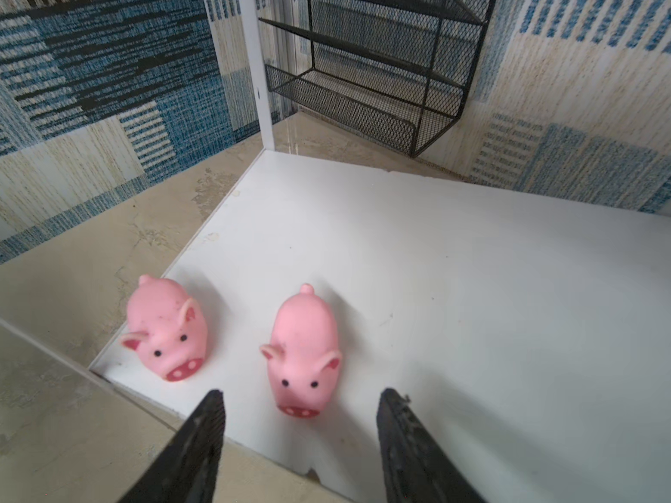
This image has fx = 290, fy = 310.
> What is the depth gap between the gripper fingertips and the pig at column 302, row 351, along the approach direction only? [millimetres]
About 24 millimetres.
